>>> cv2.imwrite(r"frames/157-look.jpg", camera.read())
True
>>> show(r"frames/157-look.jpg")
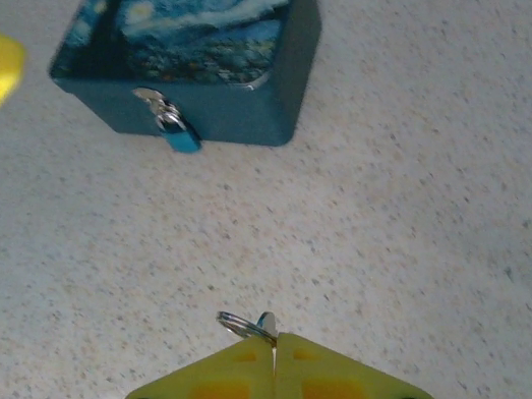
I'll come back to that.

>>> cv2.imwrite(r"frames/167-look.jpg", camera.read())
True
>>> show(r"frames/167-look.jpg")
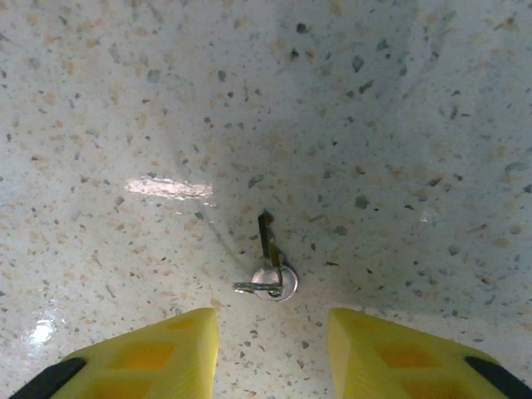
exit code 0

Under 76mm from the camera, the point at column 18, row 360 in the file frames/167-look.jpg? no
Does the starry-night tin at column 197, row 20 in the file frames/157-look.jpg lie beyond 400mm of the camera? no
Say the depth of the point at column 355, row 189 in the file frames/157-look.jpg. 269mm
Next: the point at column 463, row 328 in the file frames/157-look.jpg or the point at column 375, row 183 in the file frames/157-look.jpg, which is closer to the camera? the point at column 463, row 328 in the file frames/157-look.jpg
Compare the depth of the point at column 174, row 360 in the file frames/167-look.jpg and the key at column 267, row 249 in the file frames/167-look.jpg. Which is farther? the key at column 267, row 249 in the file frames/167-look.jpg
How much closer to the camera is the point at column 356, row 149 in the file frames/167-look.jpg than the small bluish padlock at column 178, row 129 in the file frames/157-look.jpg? 216mm
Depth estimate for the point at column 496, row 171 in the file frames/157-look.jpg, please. 247mm
